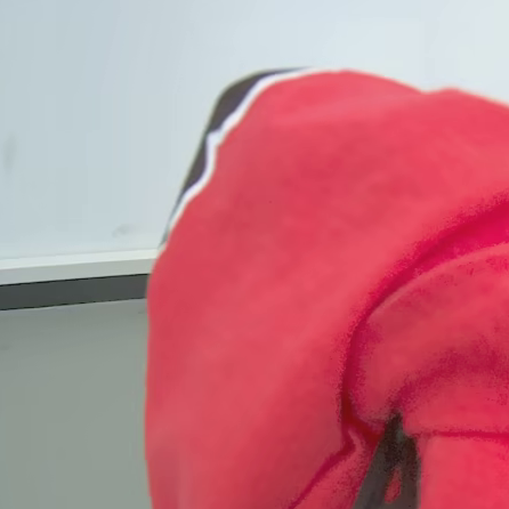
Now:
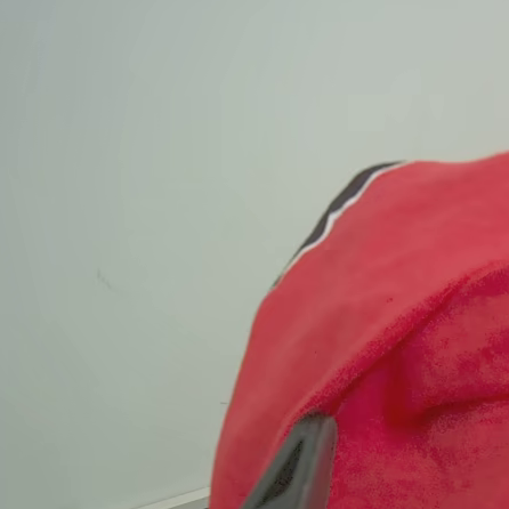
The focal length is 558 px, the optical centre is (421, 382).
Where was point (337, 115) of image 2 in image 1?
out of view
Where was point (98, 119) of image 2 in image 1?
out of view
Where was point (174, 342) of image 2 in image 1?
[263, 45]
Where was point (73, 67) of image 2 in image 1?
out of view
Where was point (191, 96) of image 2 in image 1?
out of view
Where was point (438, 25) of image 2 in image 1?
out of view
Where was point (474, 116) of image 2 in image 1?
out of view
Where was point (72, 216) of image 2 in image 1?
out of view
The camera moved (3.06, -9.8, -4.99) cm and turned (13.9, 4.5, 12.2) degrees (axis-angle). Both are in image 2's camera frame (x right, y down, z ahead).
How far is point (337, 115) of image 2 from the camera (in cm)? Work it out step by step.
Match in image 1: out of view, so can't triangulate
Estimated depth ≈ 53.2 cm
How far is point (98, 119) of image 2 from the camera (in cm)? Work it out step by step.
Match in image 1: out of view, so can't triangulate
Estimated depth ≈ 45.1 cm
